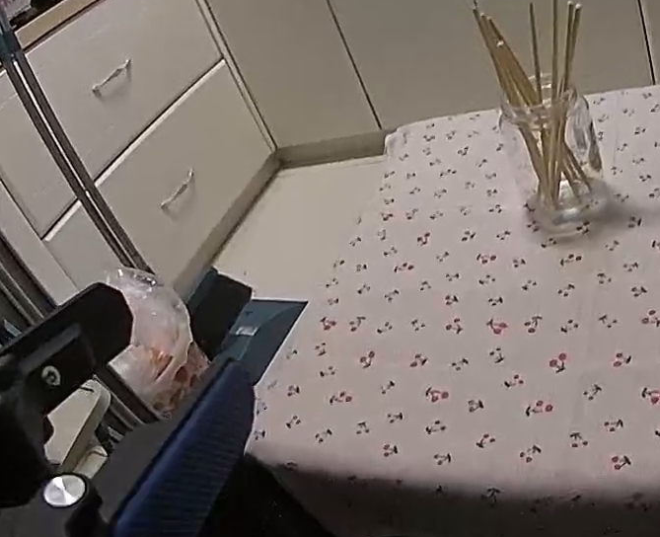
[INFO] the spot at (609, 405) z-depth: 0.4 m
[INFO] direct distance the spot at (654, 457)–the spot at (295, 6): 1.4 m
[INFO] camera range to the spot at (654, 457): 0.3 m
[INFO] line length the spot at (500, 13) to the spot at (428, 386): 1.1 m
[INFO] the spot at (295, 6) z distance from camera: 1.5 m
